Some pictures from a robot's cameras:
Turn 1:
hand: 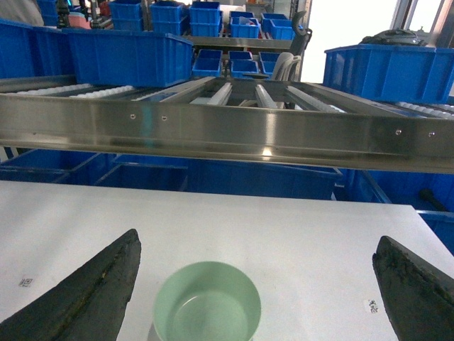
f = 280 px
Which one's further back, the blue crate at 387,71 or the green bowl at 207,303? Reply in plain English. Farther: the blue crate
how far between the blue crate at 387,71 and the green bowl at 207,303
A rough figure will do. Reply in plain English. About 34 in apart.
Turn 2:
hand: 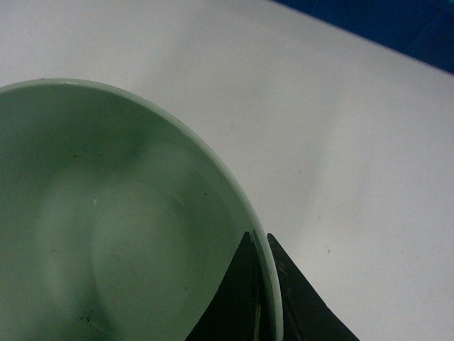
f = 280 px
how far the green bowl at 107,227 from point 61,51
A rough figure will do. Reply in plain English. Just about 7 in.
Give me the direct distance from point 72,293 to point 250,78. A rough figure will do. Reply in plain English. The distance is about 8 in.
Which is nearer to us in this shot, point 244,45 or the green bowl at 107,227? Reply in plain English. The nearer one is the green bowl at 107,227.
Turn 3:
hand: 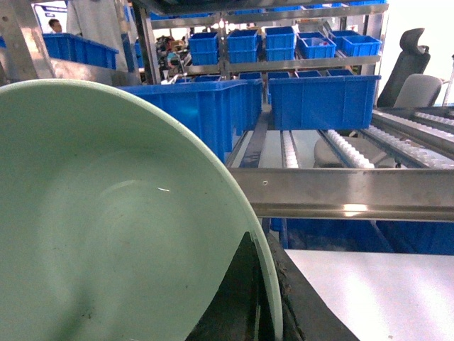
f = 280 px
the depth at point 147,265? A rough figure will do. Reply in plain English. Approximately 5 in.
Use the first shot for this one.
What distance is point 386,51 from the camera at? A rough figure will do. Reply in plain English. Roughly 34 in from the viewpoint.
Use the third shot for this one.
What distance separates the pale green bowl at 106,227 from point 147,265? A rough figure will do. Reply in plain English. About 1 in.
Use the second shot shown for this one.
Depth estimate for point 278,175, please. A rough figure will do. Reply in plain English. Roughly 8 in from the viewpoint.
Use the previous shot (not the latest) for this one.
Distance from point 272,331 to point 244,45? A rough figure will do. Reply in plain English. Best guess: 9 in.
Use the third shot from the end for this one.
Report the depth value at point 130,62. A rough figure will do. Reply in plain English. 36 in, roughly.
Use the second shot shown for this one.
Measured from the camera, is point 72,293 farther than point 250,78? No
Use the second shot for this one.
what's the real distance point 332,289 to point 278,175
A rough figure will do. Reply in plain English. 3 in or so.
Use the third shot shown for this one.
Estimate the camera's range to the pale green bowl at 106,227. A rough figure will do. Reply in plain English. It's roughly 5 in from the lens.
